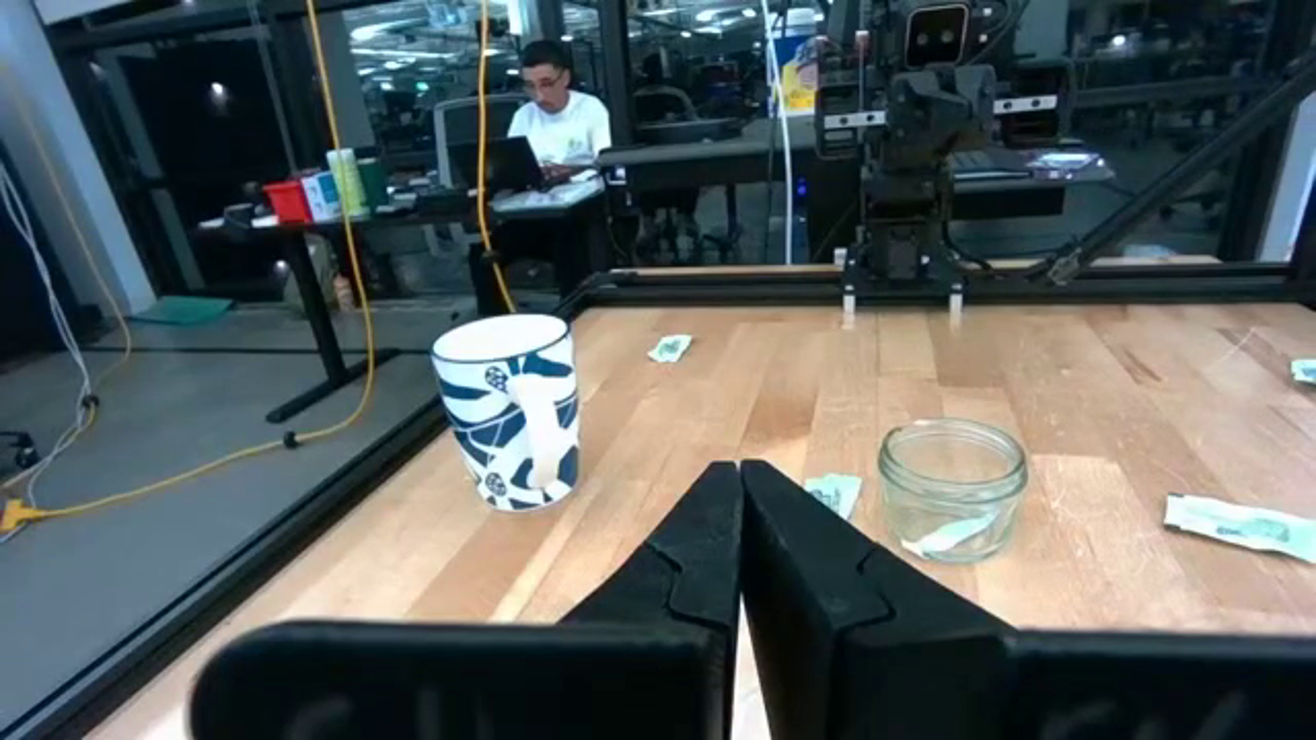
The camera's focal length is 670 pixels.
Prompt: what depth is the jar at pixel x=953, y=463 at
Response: It's 37.6 centimetres away.

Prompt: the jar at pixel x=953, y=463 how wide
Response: 6.7 centimetres

